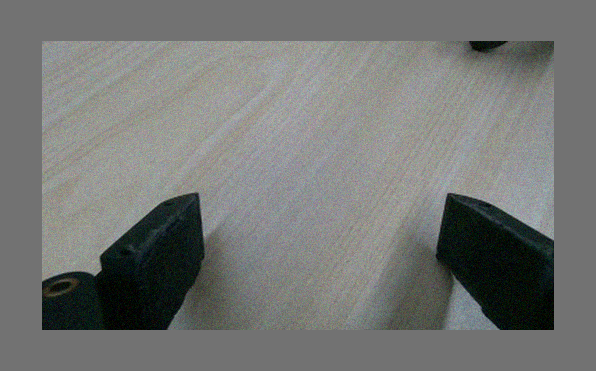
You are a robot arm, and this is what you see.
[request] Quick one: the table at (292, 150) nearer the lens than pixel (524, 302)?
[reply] nope
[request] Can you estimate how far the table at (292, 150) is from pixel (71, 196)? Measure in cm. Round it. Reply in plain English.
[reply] It's about 9 cm.
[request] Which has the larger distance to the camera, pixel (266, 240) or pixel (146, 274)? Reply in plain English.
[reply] Pixel (266, 240) sits farther back.
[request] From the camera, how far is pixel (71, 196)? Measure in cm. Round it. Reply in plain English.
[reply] The depth is 11 cm.
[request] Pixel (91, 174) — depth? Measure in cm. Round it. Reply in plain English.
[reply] Somewhere near 12 cm.
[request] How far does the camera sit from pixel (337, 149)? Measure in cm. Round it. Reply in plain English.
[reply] I'd estimate 12 cm.
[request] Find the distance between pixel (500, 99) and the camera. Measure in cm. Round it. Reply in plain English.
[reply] Approximately 14 cm.
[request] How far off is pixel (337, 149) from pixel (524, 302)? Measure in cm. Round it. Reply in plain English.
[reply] My estimate is 8 cm.
